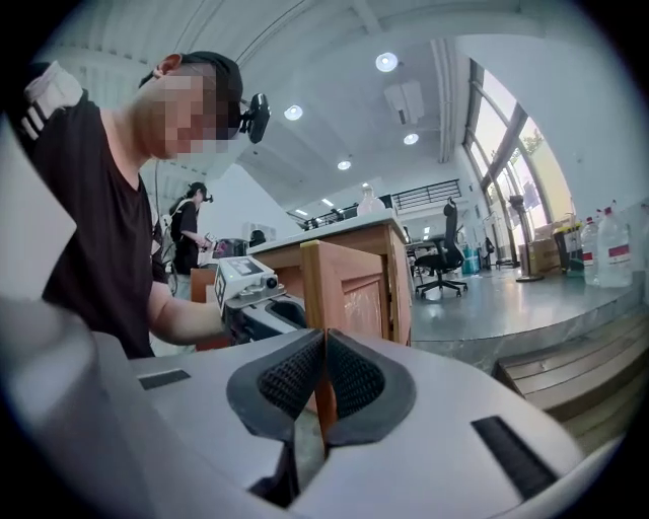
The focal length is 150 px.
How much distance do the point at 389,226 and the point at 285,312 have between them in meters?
0.289

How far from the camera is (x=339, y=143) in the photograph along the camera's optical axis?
525.7 cm

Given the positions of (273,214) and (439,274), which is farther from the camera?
(273,214)

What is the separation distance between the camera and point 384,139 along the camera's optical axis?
4.843 metres

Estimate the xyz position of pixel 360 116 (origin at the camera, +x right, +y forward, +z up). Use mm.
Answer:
(1074, 3965, 4513)

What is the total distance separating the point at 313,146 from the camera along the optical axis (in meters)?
5.421

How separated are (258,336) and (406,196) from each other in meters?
6.908

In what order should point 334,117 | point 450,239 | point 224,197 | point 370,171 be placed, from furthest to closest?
point 370,171
point 334,117
point 224,197
point 450,239

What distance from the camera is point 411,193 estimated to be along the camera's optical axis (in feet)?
18.275

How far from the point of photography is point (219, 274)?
227 mm

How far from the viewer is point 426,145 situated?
4.754m

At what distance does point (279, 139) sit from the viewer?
4.925m

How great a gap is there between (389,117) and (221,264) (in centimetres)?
618.1

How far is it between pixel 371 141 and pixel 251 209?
16.535 feet

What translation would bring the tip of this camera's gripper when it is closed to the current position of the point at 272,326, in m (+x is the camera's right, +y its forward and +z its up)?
(-0.057, 0.057, -0.032)

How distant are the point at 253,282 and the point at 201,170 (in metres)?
3.803

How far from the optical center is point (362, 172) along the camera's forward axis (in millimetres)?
6730

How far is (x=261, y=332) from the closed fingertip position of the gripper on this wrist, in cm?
10.8

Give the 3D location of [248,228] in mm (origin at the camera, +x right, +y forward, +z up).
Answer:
(-2076, 3764, 666)

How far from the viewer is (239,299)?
20.5cm

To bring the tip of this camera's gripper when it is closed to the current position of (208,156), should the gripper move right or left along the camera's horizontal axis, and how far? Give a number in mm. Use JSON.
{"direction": "left", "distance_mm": 2198}

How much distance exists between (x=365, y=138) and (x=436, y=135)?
2720 mm

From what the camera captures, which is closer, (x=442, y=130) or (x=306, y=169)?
(x=442, y=130)

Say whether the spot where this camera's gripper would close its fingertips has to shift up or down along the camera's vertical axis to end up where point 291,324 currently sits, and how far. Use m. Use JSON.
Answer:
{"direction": "down", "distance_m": 0.032}

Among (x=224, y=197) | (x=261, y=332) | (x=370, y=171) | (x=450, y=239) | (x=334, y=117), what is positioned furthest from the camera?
(x=370, y=171)

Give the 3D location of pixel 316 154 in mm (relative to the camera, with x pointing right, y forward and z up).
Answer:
(-456, 5838, 4208)

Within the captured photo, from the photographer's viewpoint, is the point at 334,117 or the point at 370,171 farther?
the point at 370,171
